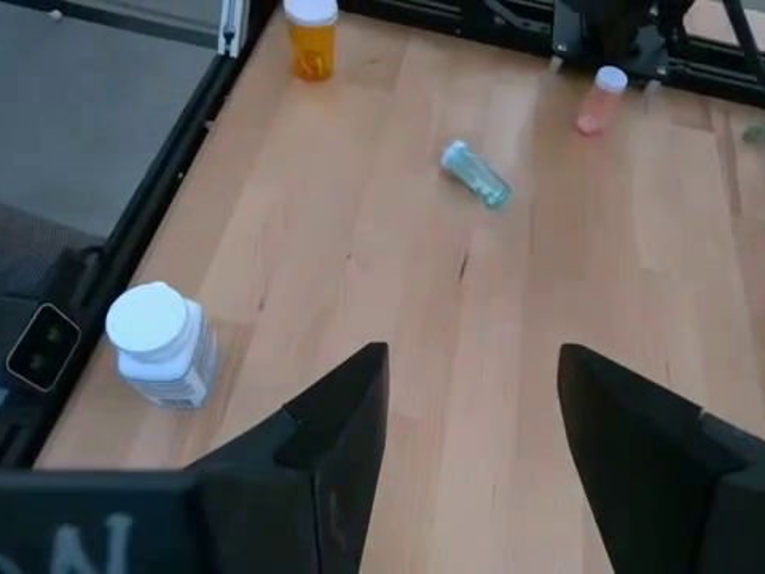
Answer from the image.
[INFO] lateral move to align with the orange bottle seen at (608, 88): Right: 151 millimeters
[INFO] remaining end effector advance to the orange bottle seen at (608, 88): 394 millimeters
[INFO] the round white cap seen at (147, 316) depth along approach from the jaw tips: 149 millimeters
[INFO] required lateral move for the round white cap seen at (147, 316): Left
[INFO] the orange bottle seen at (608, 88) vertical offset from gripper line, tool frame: Up: 58 millimeters
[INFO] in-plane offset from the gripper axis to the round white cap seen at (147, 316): Left: 156 millimeters / down: 54 millimeters
